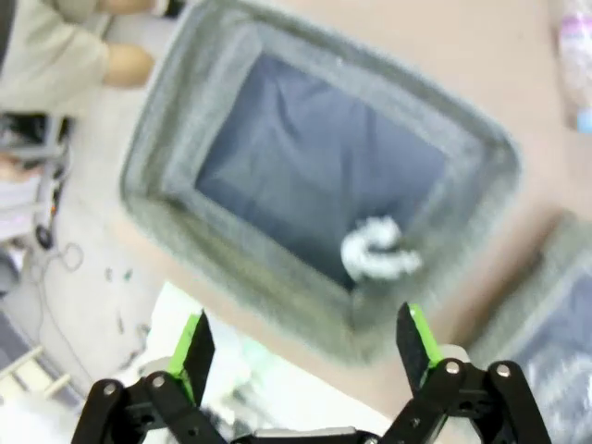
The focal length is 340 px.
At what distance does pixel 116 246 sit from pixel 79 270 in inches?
17.53

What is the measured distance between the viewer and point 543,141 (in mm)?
240

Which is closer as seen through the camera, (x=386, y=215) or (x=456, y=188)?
(x=456, y=188)

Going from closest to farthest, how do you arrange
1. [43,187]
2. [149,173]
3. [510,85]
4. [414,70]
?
[414,70], [510,85], [149,173], [43,187]

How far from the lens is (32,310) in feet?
7.055

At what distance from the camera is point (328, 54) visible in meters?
0.269

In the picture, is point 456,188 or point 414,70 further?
point 456,188

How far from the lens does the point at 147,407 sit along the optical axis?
0.086m

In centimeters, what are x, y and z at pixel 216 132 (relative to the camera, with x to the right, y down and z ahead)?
(-7.8, -10.0, 32.9)

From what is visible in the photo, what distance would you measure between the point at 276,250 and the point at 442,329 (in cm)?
18.7

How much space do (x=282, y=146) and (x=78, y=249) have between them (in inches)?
76.32

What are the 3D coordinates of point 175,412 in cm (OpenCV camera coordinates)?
(-3.2, 4.9, 7.9)

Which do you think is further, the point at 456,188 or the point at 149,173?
the point at 149,173

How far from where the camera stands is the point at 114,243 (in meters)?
1.635

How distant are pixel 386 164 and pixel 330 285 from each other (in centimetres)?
12.6

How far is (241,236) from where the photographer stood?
1.123ft

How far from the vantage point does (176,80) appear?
272 millimetres

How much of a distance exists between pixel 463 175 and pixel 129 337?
1994mm

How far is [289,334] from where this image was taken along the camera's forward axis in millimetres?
264

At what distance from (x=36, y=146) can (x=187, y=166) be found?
1.741 meters

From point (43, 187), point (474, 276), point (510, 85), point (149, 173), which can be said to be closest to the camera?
point (510, 85)

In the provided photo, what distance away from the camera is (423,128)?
10.52 inches

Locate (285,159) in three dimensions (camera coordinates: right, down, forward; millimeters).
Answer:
(-7, -67, 314)
